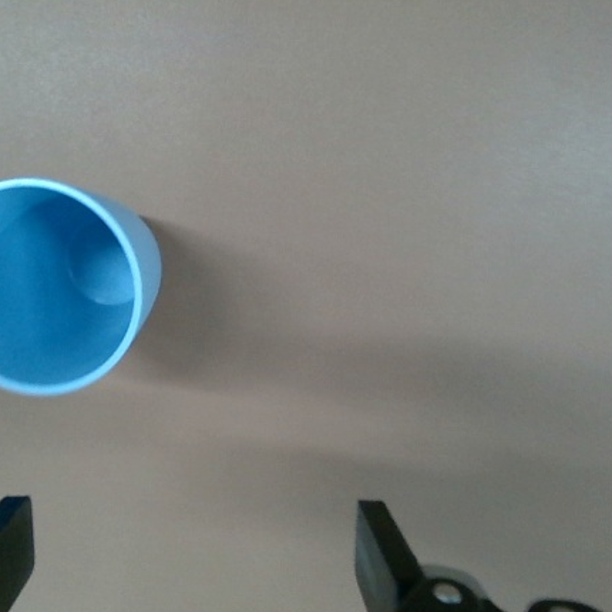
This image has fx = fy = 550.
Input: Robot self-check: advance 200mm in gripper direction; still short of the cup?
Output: no
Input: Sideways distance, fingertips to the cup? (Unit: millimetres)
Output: left: 86mm
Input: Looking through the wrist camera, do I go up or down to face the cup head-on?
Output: up
